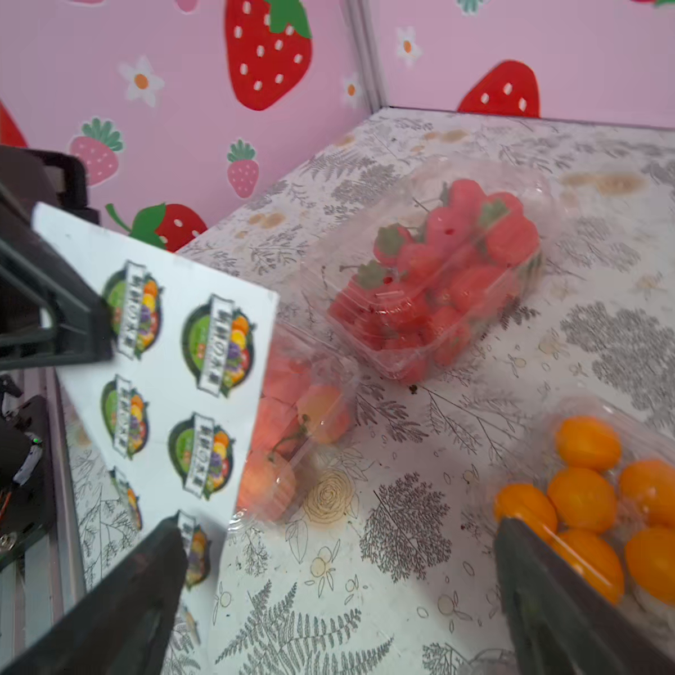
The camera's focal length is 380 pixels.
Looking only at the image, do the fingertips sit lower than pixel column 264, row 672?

no

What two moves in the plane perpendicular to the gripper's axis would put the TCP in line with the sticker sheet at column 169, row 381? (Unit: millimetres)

left by 40; up by 38

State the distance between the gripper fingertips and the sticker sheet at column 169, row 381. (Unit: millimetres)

57

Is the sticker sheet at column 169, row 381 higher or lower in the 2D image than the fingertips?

higher

